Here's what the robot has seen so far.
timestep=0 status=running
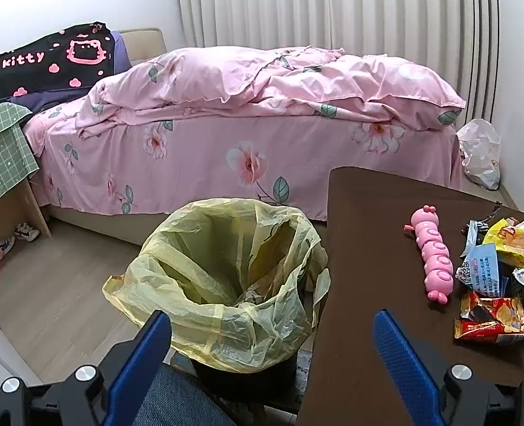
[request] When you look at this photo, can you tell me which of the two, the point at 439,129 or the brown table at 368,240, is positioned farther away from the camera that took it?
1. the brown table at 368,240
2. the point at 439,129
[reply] 2
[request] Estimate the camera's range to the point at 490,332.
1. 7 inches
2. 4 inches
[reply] 1
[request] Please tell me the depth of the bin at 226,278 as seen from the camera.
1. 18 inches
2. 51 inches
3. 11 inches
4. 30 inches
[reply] 1
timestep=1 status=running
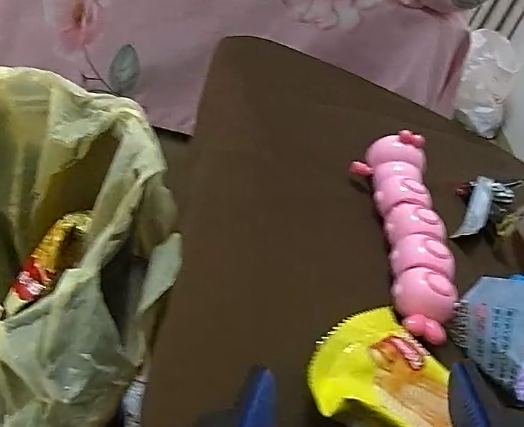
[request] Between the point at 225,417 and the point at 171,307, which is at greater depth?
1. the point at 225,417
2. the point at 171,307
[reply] 2
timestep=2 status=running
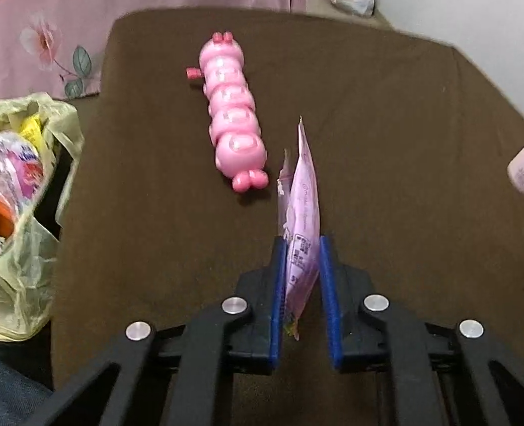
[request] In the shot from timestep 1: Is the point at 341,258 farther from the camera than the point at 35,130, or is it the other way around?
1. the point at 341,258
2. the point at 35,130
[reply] 2
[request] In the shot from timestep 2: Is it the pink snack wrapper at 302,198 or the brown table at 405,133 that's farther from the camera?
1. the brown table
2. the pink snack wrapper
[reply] 1
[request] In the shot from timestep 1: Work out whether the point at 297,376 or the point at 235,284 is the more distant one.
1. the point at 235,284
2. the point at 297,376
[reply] 1
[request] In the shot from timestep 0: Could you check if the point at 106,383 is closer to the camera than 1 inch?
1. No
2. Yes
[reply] 1
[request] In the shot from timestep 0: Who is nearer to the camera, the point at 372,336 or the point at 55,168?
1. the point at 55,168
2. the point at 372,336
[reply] 2
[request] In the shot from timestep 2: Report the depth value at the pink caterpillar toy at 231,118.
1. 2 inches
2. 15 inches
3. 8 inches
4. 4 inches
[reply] 3
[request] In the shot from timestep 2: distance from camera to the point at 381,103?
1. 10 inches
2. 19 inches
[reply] 1
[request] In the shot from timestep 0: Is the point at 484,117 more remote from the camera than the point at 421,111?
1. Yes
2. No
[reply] 1
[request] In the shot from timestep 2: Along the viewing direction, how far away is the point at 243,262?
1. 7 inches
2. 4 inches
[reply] 1
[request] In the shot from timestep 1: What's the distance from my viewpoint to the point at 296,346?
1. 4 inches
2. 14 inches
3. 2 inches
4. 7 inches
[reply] 4
